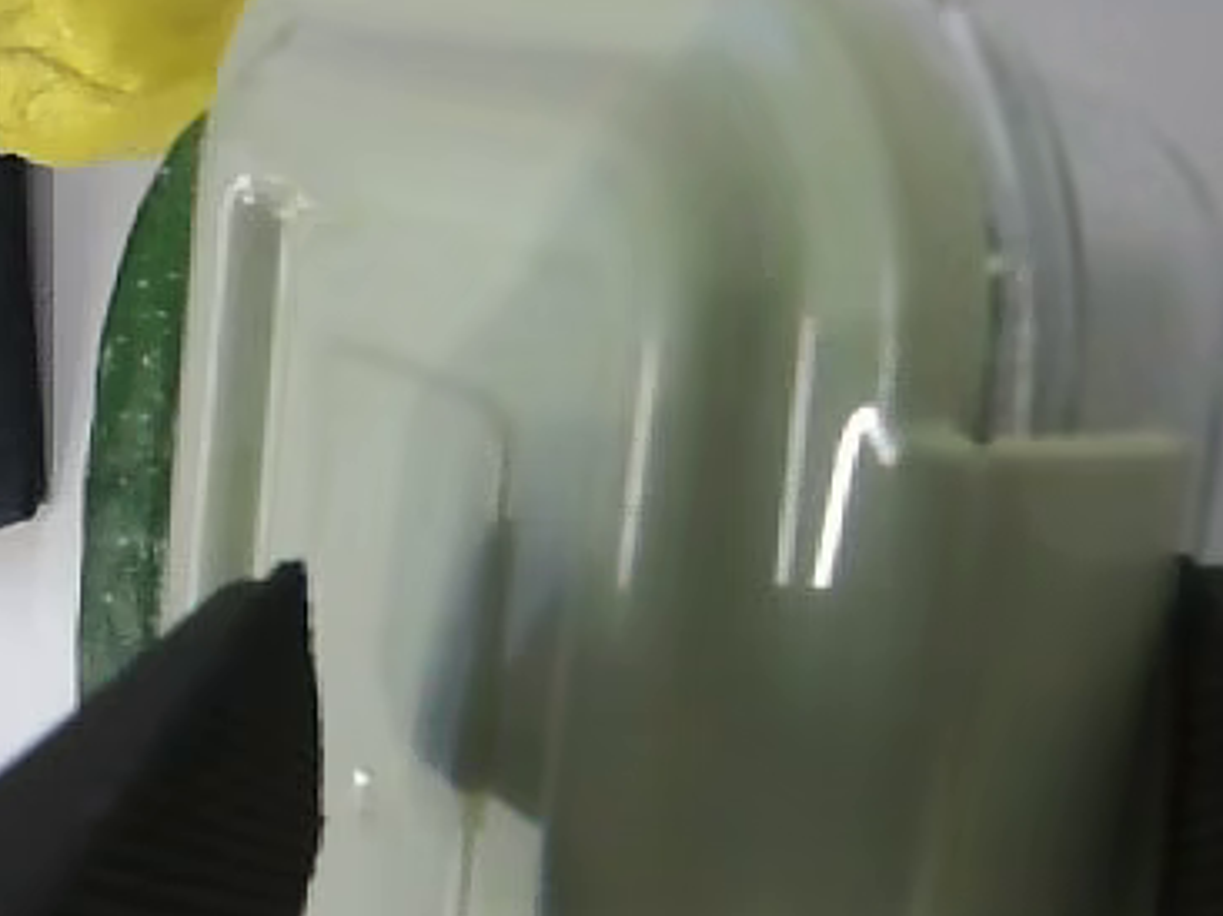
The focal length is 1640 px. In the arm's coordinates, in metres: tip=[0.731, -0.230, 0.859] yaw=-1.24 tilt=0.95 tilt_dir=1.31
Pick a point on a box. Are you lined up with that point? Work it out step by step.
Box: at (696, 556)
Spot straight below the gripper: (716, 670)
Offset right in the picture ≈ 0.012 m
Offset up in the picture ≈ 0.011 m
Picture right, in the arm's axes = (cos(yaw), sin(yaw)) = (cos(-1.24), sin(-1.24)) = (0.325, -0.946)
Picture up, in the arm's axes = (-sin(yaw), cos(yaw)) = (0.946, 0.325)
Move = offset right × picture right + offset up × picture up = 0.012 × (0.325, -0.946) + 0.011 × (0.946, 0.325) = (0.014, -0.008) m
Goal = tip + move = (0.731, -0.230) + (0.014, -0.008) = (0.745, -0.238) m
Distance to move = √(0.014² + (-0.008)²) = 0.016 m
Lined up (within 0.02 m)? 0.016 < 0.02, so yes
